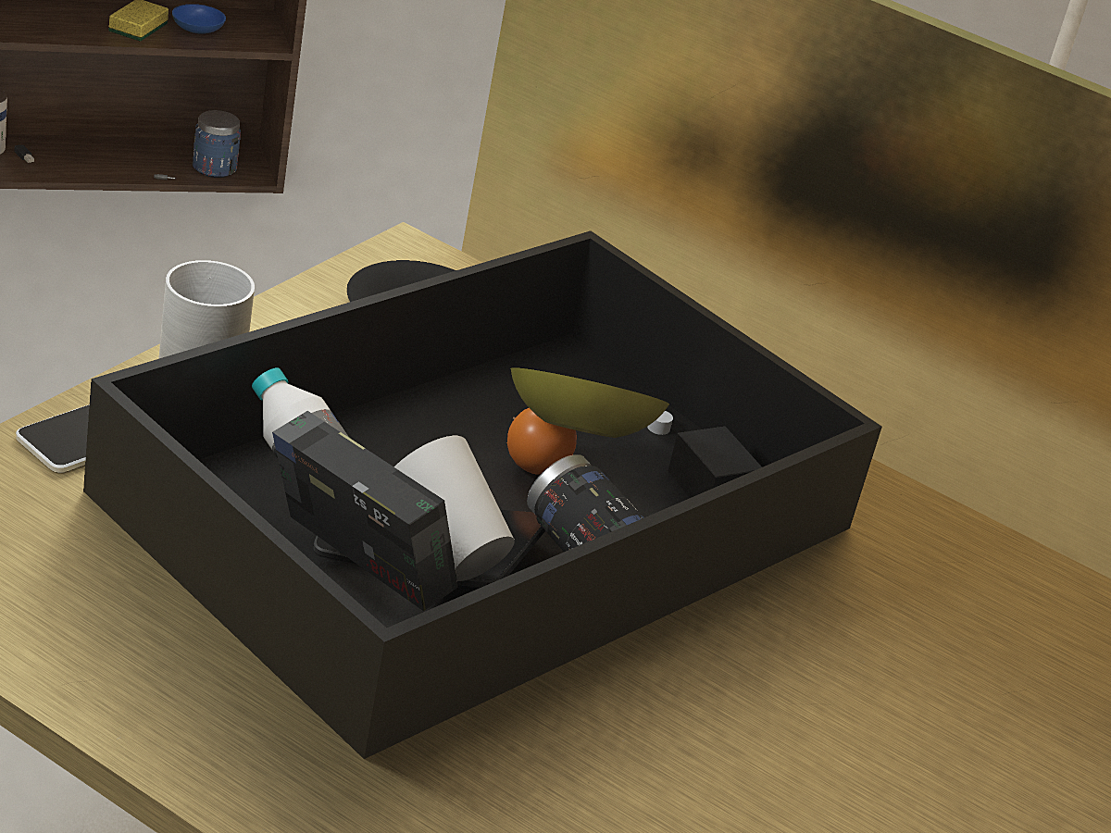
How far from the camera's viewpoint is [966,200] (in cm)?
215.8

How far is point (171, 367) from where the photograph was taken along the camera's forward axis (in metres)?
1.856

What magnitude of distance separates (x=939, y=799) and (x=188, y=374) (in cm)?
74.1

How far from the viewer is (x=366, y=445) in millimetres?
2008

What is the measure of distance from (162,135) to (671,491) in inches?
81.52

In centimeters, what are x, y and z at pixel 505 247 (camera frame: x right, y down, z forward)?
(-6.0, -20.1, 252.3)

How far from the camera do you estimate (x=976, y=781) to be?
1.768 meters

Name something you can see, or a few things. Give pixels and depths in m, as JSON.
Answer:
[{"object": "box", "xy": [708, 459], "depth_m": 2.008}, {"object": "cap", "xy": [662, 424], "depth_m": 2.108}]

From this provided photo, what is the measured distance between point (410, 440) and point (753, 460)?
1.074ft

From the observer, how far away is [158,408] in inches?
73.68

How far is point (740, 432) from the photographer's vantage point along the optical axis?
6.888ft

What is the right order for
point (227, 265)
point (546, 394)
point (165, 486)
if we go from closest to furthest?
1. point (165, 486)
2. point (546, 394)
3. point (227, 265)

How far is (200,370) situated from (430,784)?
0.457 meters

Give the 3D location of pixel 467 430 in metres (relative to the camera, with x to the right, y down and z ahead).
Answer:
(-0.086, 0.014, 2.060)

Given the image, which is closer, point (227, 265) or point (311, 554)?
point (311, 554)

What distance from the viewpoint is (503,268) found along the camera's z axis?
6.916 ft

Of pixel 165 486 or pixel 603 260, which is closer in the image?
pixel 165 486

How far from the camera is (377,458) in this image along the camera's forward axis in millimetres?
1721
